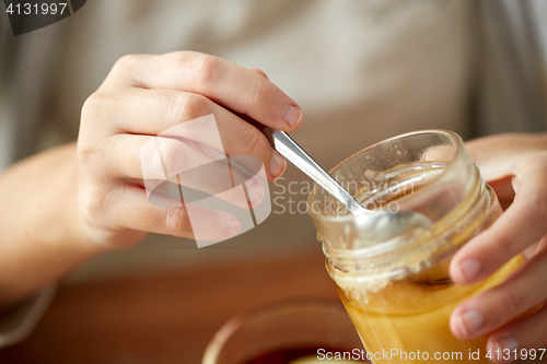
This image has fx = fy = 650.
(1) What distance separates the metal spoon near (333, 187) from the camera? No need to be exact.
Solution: ~27cm
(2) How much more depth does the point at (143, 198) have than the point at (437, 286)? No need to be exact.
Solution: ~5cm
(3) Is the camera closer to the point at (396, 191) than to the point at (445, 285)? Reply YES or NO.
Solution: NO
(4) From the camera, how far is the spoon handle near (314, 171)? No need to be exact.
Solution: ~27cm
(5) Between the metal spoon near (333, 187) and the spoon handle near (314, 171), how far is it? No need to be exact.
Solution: ~1cm
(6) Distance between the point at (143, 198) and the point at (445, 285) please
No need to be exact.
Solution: ~14cm
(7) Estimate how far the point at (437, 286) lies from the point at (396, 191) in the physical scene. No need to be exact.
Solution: ~5cm
